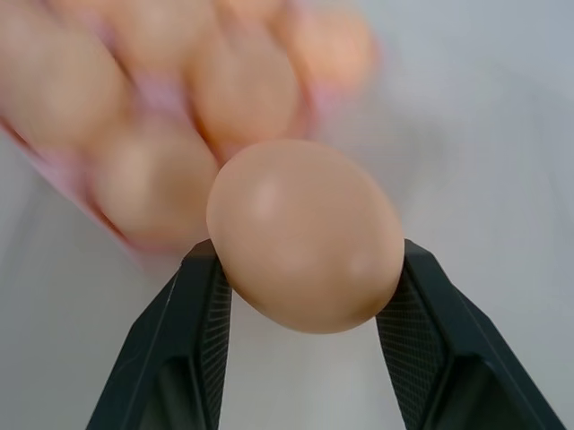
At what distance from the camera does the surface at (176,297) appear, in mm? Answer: Looks like 66 millimeters.
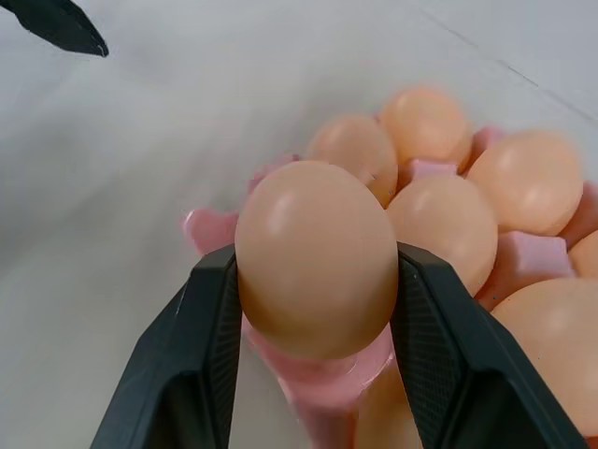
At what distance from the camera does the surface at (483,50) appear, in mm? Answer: Looks like 227 millimeters.
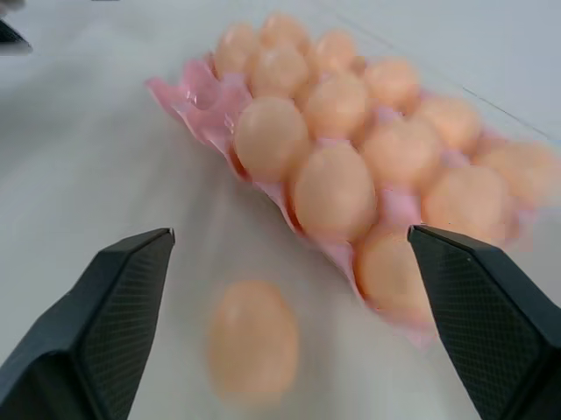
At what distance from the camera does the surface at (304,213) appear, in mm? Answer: Looks like 157 millimeters.
